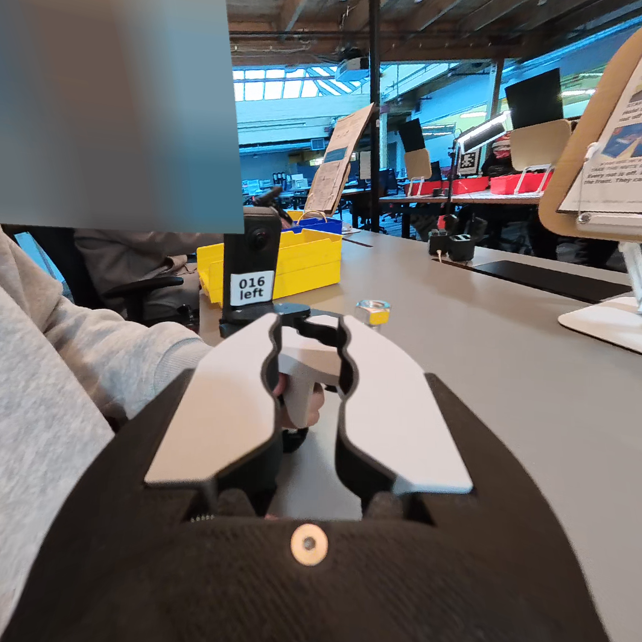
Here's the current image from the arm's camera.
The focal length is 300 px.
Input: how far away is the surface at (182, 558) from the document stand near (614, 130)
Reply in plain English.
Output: The distance separating the document stand near (614, 130) and the surface at (182, 558) is roughly 530 millimeters.
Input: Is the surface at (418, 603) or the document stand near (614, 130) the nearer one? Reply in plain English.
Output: The nearer to the camera, of the surface at (418, 603) and the document stand near (614, 130), is the surface at (418, 603).
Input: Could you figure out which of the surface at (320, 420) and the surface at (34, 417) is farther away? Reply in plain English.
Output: As for the surface at (320, 420) and the surface at (34, 417), the farther away is the surface at (320, 420).
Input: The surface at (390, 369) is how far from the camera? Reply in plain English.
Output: Relative to the camera, the surface at (390, 369) sits at a depth of 97 millimeters.
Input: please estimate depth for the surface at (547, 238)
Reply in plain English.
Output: The surface at (547, 238) appears at a camera distance of 1961 millimeters.
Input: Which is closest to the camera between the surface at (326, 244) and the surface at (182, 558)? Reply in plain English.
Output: The surface at (326, 244) and the surface at (182, 558) differ in depth, and the closer of them is the surface at (182, 558).
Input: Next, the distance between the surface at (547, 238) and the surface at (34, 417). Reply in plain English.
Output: distance from the surface at (547, 238) to the surface at (34, 417) is roughly 2447 millimeters
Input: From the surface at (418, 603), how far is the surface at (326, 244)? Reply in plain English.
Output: The straight-line distance between the surface at (418, 603) and the surface at (326, 244) is 617 millimeters.
